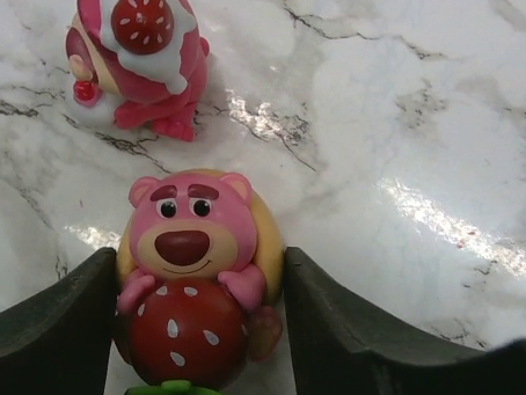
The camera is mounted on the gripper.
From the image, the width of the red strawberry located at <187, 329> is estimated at 1.2 inches.
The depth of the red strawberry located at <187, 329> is 4.3 inches.
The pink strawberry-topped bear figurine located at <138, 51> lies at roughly 3.9 inches from the camera.
